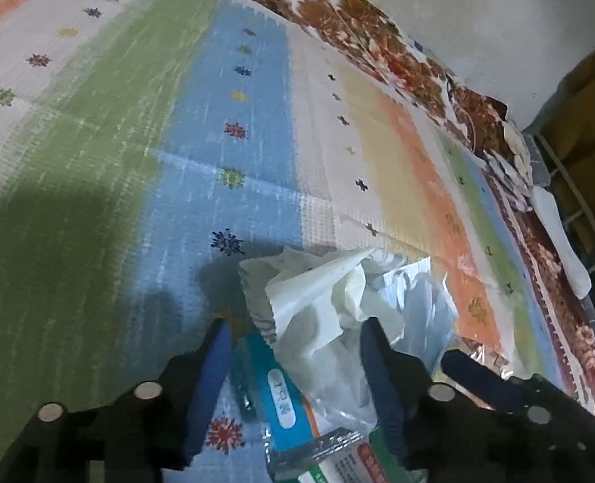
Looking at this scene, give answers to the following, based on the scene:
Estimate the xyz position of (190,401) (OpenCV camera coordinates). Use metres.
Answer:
(-0.027, 0.040, 0.077)

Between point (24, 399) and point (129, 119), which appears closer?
point (24, 399)

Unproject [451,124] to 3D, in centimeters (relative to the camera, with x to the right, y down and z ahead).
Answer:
(42.4, -32.3, 83.6)

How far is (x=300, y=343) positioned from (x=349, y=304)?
3.0 centimetres

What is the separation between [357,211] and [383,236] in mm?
37

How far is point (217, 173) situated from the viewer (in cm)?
24.7

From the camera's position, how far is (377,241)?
1.052 feet

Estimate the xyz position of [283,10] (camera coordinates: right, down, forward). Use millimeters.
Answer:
(-28, -464, 574)

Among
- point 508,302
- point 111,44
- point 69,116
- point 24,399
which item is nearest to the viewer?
point 24,399

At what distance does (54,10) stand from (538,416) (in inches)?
17.93

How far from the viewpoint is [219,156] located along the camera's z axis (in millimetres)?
258

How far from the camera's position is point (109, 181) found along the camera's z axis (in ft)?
0.617

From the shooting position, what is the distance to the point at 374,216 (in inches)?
13.46

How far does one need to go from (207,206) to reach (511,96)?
4.281 ft

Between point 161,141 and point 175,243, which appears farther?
point 161,141

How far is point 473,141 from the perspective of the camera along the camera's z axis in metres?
0.884

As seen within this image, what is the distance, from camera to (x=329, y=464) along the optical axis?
0.148 metres

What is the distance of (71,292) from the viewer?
0.471 feet

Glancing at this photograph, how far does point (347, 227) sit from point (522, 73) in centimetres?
118.8

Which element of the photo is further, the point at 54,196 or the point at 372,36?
the point at 372,36

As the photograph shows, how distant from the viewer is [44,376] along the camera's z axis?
0.115 m

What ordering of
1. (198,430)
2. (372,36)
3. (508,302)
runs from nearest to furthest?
(198,430), (508,302), (372,36)

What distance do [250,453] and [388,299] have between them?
108mm
